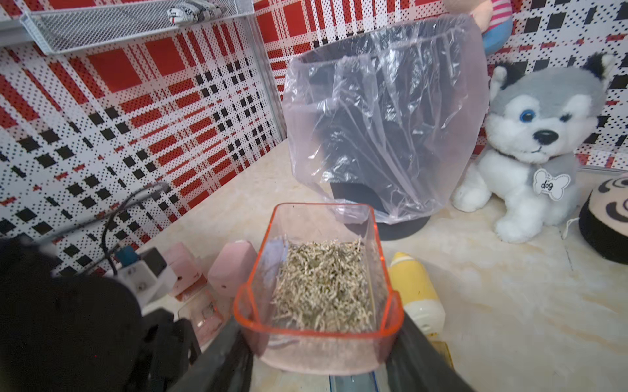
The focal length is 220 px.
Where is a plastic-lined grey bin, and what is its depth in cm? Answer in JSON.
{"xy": [387, 94], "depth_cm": 22.9}
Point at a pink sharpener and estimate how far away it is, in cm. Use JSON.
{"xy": [227, 275], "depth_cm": 32.7}
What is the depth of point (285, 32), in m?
0.672
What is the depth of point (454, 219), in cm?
40.9
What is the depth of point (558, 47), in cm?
40.1
